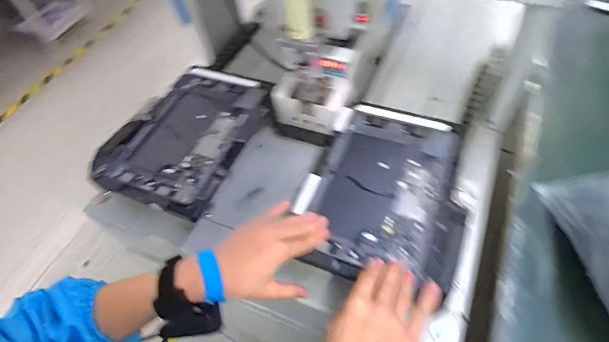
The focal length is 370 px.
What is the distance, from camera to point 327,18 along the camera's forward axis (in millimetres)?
530

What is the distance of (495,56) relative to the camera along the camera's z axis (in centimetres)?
76.0

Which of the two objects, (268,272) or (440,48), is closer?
(268,272)

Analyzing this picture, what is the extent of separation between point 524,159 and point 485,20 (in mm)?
372

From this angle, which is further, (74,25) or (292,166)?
(74,25)

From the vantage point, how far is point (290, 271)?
0.551 meters

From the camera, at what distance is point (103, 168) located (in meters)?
0.582

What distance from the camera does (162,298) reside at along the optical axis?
396mm

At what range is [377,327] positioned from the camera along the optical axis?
0.366m

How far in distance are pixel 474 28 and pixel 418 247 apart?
1.976 feet

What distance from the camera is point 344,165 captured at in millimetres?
549

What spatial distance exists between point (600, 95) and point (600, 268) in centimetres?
101.7

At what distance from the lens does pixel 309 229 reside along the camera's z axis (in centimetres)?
48.3

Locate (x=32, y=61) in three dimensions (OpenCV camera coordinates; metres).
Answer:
(-1.300, -0.522, 1.777)

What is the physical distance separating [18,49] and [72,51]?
26.4 cm

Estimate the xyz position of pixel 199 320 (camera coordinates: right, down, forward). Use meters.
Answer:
(-0.122, 0.174, 0.432)

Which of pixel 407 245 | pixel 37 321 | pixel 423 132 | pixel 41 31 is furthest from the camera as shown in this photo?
pixel 41 31

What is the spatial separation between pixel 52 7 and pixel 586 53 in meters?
2.164

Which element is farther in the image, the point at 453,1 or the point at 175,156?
the point at 453,1

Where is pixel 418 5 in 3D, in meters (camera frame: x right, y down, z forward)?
(0.254, -0.369, 0.831)

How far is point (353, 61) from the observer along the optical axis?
604 millimetres

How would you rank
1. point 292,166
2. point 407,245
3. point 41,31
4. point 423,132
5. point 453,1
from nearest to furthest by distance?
1. point 407,245
2. point 423,132
3. point 292,166
4. point 453,1
5. point 41,31

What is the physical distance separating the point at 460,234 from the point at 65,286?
1.527 feet
